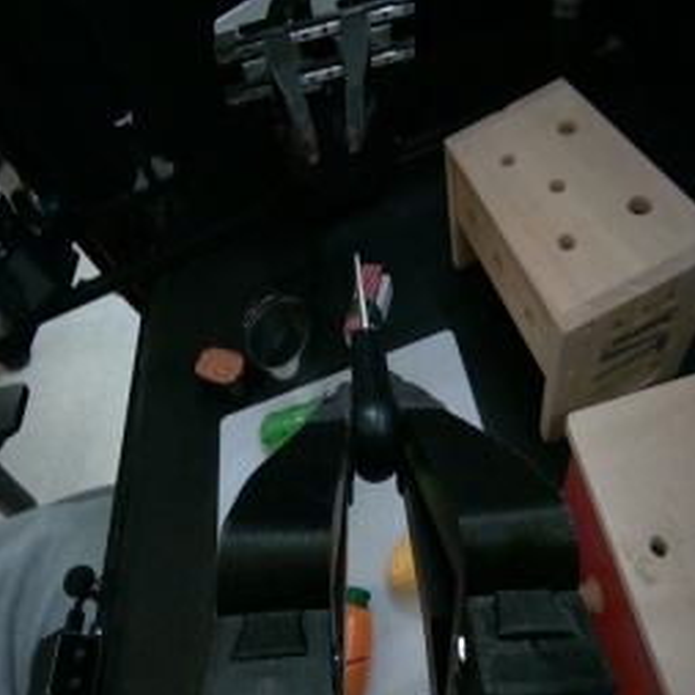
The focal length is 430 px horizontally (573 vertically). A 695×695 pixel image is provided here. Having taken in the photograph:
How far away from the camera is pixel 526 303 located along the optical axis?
0.355 meters

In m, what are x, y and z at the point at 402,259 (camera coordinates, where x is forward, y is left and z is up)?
(0.560, -0.071, 0.085)

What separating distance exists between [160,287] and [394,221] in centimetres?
36.5

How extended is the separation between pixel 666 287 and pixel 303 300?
39.2 centimetres

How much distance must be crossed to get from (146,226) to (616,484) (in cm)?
79.0

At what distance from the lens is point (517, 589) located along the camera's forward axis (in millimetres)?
72

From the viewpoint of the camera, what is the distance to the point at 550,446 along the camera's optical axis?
0.397 metres

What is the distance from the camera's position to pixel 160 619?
0.414 meters

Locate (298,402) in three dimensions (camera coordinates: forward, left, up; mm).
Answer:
(493, 56, -47)

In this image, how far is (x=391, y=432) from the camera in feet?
0.380

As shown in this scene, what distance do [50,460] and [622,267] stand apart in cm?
180.7

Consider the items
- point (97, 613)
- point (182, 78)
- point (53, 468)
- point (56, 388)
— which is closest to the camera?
point (97, 613)

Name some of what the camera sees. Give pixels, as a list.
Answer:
- blade [363,300]

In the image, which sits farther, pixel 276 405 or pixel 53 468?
pixel 53 468

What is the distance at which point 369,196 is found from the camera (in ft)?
2.044

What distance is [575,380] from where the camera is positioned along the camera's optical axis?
340mm

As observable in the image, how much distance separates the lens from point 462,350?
0.471m

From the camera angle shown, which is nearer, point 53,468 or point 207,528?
point 207,528
